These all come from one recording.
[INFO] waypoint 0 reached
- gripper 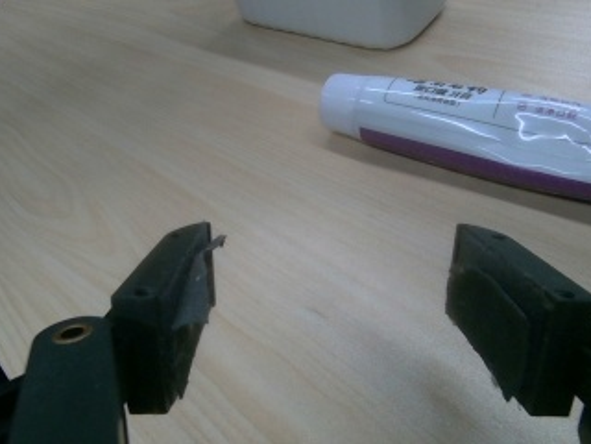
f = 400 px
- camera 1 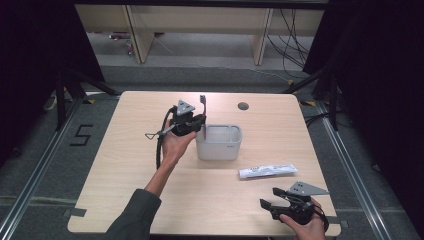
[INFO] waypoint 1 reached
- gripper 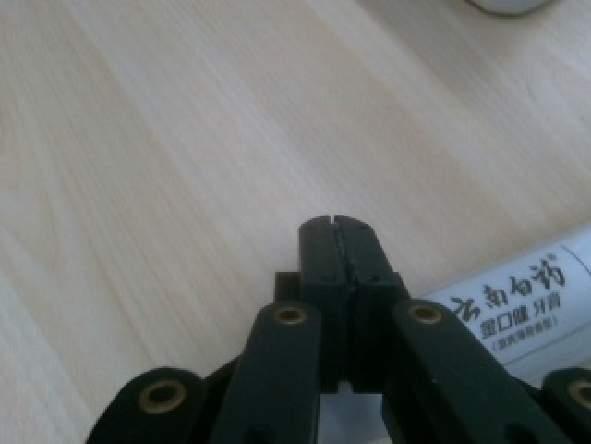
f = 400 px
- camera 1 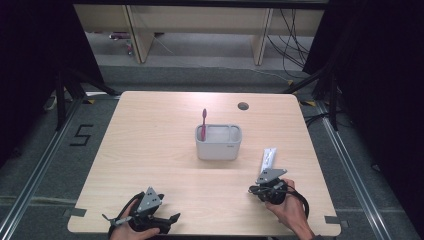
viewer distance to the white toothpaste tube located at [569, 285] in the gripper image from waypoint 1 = 114 mm
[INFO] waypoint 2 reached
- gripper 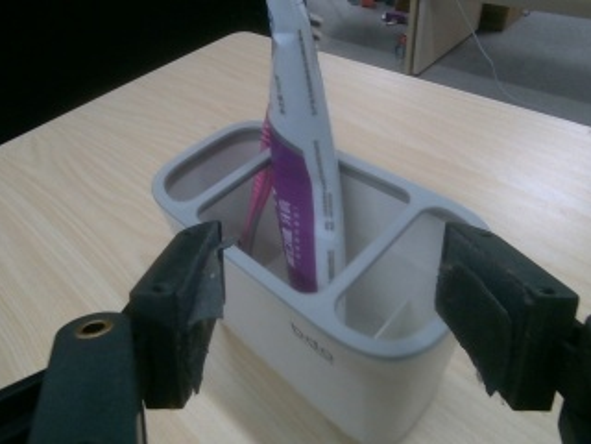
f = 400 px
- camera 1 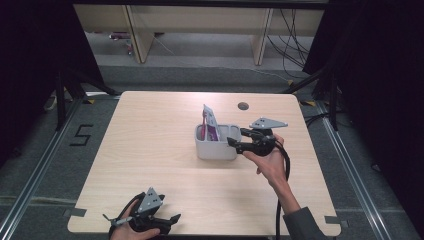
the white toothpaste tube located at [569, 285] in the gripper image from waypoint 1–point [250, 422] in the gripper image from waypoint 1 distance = 107 mm
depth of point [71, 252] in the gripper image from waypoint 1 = 126 mm
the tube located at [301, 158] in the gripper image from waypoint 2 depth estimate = 181 mm
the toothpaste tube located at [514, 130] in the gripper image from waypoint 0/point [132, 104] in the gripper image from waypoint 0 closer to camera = the toothpaste tube located at [514, 130] in the gripper image from waypoint 0
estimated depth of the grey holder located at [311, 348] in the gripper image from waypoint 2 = 155 mm
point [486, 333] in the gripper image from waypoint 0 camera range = 82 mm
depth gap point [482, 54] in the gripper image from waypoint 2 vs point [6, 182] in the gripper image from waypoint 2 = 1416 mm
